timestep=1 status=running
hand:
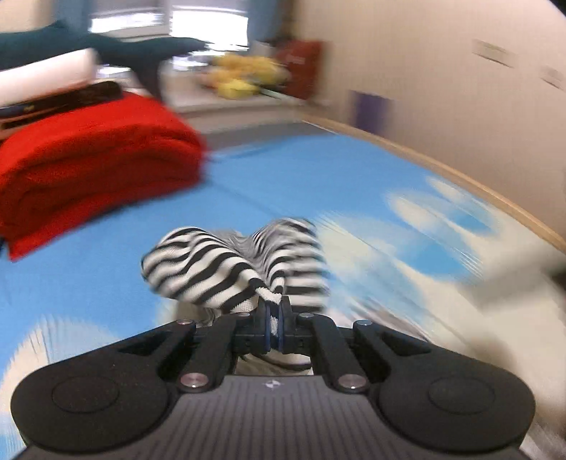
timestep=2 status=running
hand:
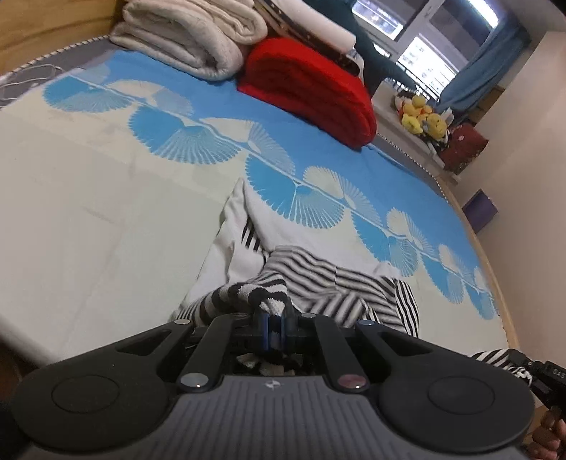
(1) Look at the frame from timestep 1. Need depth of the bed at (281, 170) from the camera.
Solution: 79.4 cm
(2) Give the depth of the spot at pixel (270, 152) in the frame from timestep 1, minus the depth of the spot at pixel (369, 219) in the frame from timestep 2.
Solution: 19.4 cm
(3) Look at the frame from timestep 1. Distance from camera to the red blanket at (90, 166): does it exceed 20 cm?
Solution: yes
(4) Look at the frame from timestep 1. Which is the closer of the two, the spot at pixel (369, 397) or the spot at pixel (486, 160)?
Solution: the spot at pixel (369, 397)
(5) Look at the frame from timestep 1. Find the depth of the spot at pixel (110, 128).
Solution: 41.7 cm
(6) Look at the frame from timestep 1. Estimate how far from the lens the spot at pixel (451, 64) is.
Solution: 92.1 cm
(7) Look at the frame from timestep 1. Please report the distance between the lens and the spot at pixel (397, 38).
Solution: 104.7 cm
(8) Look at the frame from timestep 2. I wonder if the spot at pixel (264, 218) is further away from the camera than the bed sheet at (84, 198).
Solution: yes
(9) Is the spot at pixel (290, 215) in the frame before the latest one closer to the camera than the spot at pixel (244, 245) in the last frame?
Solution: no
